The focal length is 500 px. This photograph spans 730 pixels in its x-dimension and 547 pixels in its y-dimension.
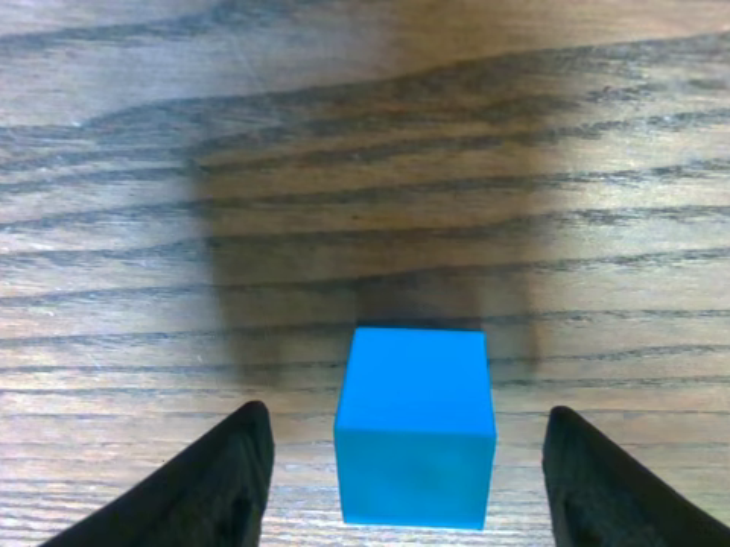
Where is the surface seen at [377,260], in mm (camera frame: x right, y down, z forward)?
(3, -2, 91)

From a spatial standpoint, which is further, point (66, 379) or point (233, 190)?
point (66, 379)

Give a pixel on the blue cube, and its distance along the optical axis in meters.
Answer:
(415, 433), 0.077 meters

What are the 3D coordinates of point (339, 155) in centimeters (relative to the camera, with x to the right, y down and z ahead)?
(-0.4, -1.9, 8.2)

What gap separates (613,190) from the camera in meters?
0.080

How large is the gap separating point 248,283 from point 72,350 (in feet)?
0.147

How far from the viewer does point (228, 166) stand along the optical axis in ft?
0.280

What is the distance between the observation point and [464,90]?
75 mm

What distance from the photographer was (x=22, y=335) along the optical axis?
0.110 metres

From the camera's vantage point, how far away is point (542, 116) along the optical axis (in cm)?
7.5

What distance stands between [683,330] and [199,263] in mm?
94

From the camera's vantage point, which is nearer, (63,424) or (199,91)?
(199,91)

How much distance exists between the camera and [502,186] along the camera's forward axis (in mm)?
82

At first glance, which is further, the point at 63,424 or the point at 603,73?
the point at 63,424

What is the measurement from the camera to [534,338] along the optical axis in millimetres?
96

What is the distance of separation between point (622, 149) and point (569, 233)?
0.016 meters

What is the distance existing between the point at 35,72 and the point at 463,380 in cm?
8.4

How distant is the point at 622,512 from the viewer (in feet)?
0.207
